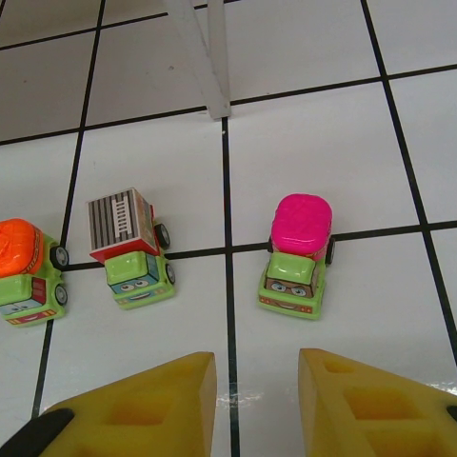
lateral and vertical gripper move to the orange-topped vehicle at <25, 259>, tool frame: left 11.2 cm, then down 2.1 cm
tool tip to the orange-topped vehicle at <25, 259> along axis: 9.0 cm
